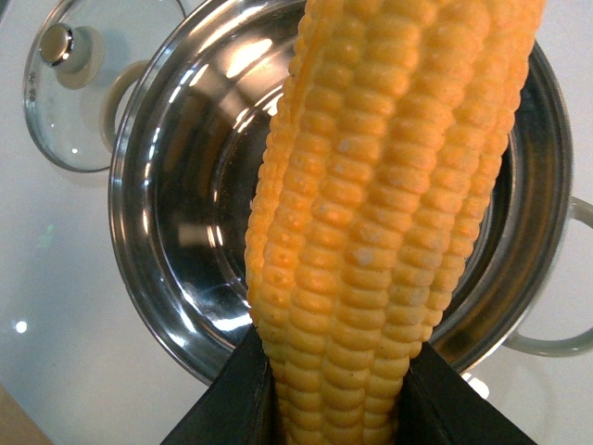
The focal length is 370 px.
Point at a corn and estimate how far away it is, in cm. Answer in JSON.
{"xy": [392, 124], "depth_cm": 6.3}
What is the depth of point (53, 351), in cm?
41.0
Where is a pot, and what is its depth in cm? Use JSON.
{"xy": [192, 133], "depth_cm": 24.6}
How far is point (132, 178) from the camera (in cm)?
22.3
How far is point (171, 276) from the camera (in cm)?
23.2
